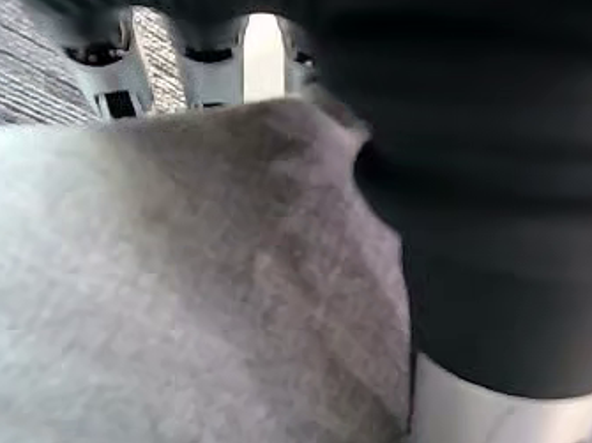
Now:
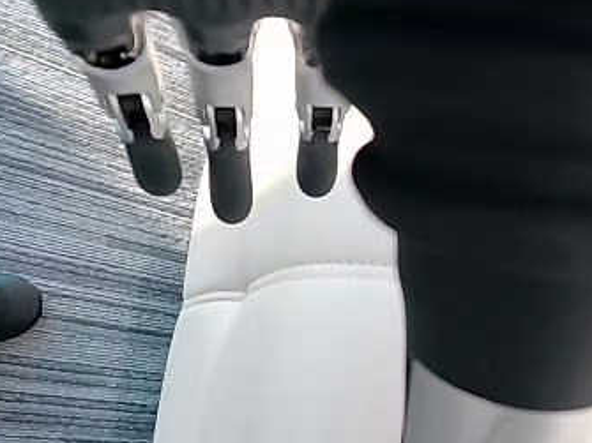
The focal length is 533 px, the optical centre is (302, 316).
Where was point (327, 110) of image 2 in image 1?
moved
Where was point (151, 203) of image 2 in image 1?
hidden
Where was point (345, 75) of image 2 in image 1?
on the gripper
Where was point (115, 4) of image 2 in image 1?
on the gripper
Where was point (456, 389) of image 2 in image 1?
on the gripper
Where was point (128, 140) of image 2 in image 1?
moved
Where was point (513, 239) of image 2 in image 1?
on the gripper
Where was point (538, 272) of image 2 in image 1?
on the gripper
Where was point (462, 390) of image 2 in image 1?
on the gripper
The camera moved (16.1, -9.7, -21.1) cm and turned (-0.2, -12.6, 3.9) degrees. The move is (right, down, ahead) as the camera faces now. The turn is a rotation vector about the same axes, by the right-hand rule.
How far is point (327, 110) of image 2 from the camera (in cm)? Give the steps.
Same point in image 1: it moved, so can't triangulate
Depth ≈ 13.0 cm
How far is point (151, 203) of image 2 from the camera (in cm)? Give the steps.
Same point in image 1: hidden, so can't triangulate
Depth ≈ 63.1 cm
